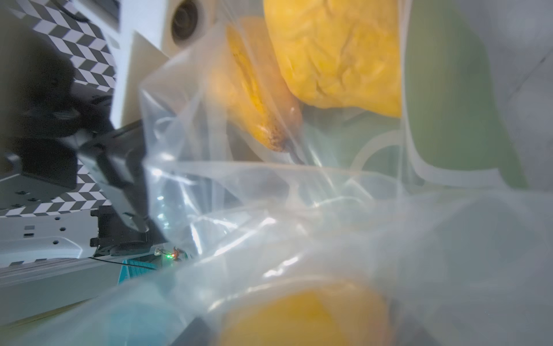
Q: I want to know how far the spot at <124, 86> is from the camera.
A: 9.6 cm
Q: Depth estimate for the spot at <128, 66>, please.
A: 9.1 cm
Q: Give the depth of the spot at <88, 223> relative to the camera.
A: 31.6 cm
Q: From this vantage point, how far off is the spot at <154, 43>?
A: 8.4 cm
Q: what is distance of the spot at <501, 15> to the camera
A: 7.5 cm
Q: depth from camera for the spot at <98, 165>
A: 10.3 cm
